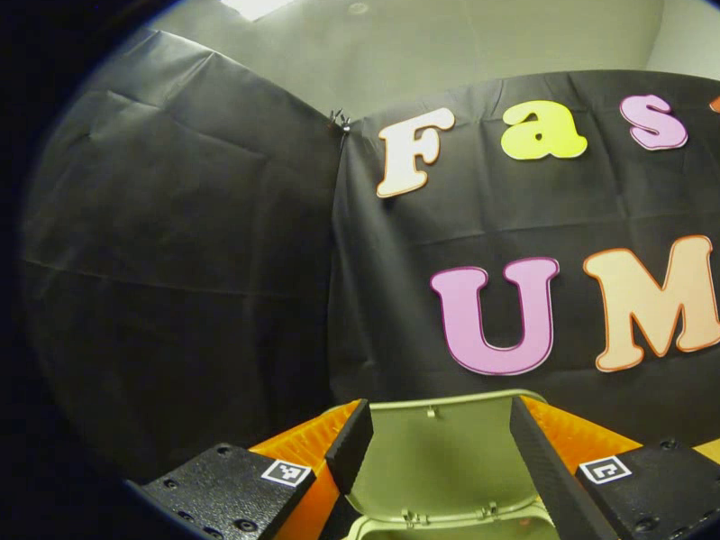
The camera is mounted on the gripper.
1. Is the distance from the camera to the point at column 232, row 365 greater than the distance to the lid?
Yep
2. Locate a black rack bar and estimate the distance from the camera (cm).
I don't see a black rack bar.
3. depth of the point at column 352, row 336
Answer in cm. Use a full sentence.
The point at column 352, row 336 lies at roughly 83.7 cm from the camera.
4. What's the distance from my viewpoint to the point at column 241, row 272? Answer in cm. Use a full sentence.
From the lens, the point at column 241, row 272 is about 60.6 cm away.
